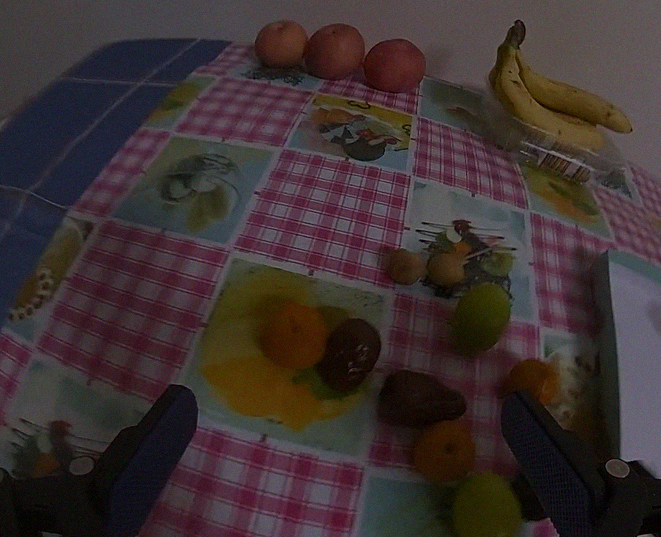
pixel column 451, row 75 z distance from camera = 18.5 inches
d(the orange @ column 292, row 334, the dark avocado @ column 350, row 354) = 1.3 inches
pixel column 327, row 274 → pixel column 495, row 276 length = 5.4 inches
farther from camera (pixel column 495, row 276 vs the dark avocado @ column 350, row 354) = Pixel column 495, row 276
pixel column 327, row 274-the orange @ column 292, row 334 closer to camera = The orange @ column 292, row 334
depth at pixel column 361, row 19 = 17.1 inches
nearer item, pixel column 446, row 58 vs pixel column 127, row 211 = Pixel column 127, row 211
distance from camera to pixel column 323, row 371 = 8.2 inches
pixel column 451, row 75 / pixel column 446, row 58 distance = 1.2 inches
